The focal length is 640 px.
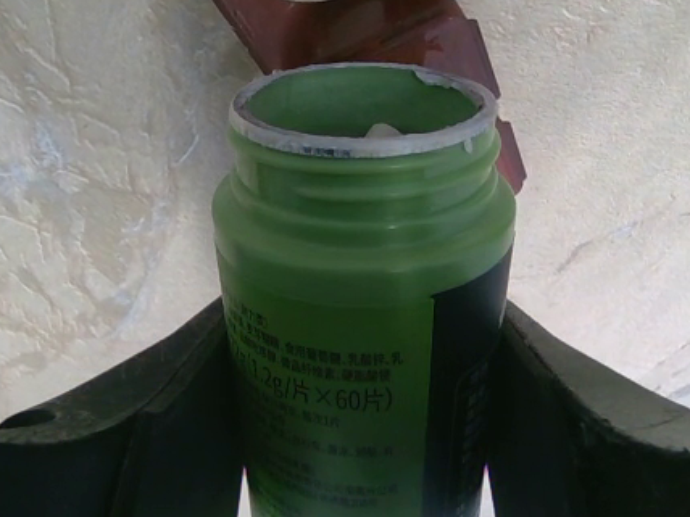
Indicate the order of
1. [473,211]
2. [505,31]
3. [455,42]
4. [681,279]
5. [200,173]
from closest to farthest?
[473,211], [455,42], [505,31], [200,173], [681,279]

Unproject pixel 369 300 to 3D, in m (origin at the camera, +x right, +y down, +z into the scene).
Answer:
(0.003, 0.006, 0.086)

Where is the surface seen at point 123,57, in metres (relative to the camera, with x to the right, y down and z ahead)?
(-0.047, -0.043, 0.133)

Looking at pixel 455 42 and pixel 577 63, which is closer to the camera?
pixel 455 42

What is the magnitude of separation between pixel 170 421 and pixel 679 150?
16.9cm

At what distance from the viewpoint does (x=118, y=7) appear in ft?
0.41

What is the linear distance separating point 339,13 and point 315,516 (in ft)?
0.29

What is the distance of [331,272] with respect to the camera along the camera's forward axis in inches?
3.33

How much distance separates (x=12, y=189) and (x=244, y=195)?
96 mm

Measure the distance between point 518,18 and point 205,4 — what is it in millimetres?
69

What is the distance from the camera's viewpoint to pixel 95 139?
0.15 meters

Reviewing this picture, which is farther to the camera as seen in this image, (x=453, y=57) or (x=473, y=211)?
(x=453, y=57)

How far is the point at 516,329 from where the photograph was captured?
0.11 meters

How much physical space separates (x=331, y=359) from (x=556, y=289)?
0.542ft

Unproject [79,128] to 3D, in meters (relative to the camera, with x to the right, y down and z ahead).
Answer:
(-0.061, -0.030, 0.146)

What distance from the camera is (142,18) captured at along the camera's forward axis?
0.13m

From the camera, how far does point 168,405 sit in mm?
82

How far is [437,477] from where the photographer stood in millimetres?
108

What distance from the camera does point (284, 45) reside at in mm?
116

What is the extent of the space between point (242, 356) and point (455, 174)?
4.6 cm

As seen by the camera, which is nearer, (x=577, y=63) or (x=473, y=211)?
(x=473, y=211)

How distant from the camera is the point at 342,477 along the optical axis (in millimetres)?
104

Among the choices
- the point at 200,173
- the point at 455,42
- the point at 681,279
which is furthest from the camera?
the point at 681,279
